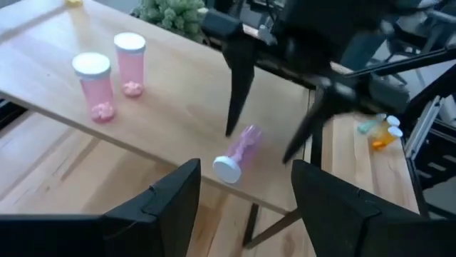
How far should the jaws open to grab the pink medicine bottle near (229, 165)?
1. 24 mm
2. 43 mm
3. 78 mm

1. 24 mm

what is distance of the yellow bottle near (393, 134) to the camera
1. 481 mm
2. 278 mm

1. 481 mm

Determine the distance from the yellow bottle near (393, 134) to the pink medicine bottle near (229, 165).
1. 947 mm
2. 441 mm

2. 441 mm

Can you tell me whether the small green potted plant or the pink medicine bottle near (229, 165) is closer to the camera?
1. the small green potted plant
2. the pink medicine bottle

2. the pink medicine bottle

